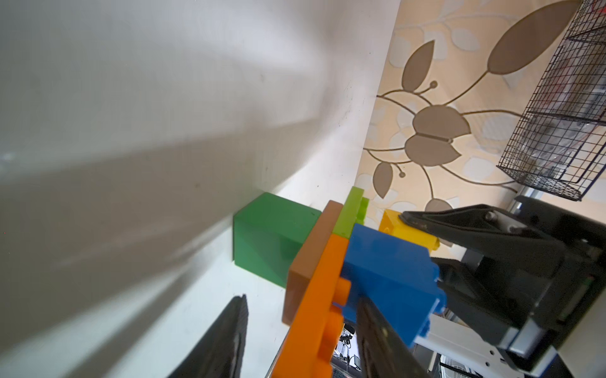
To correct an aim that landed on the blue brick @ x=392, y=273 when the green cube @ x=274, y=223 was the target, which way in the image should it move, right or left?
left

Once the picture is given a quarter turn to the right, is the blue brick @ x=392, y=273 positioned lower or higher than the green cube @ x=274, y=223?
lower

